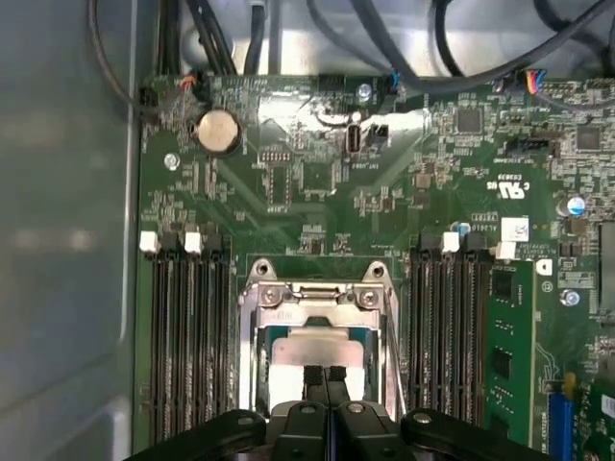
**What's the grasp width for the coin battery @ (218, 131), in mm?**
21 millimeters

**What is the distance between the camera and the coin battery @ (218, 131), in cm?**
18.3 centimeters

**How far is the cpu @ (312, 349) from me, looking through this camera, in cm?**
17.2 centimeters

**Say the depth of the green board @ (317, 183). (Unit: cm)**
18.7 centimeters

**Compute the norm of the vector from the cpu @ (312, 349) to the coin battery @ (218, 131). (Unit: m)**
0.111 meters

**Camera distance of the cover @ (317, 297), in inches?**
7.1 inches

